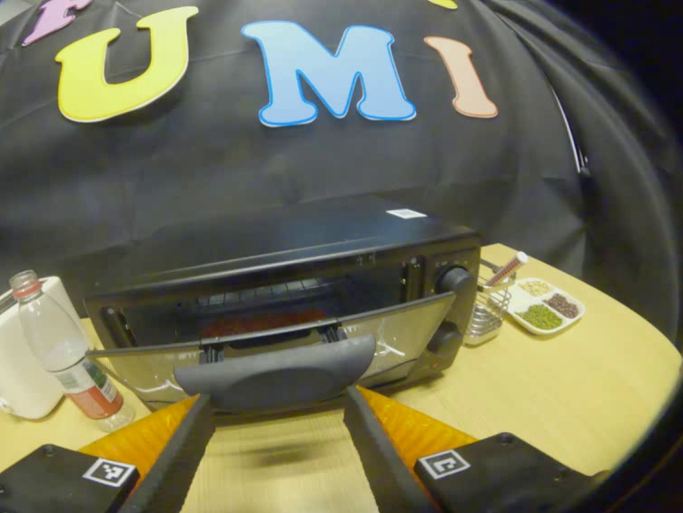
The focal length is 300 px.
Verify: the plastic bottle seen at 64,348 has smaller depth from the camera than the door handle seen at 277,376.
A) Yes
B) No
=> B
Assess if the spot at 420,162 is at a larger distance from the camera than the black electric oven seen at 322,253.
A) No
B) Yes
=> B
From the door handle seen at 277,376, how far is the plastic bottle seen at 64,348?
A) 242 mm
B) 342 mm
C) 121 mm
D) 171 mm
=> A
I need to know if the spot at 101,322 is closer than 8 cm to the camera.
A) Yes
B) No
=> B
